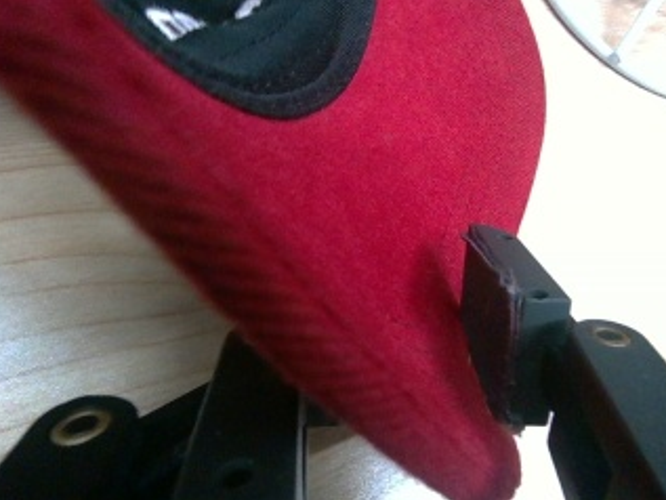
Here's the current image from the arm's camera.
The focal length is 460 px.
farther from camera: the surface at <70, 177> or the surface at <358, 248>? The surface at <70, 177>
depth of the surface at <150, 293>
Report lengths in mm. 113 millimeters
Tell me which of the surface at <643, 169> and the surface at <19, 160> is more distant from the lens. The surface at <643, 169>
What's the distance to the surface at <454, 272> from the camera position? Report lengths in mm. 115 millimeters
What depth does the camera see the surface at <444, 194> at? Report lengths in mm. 132 millimeters
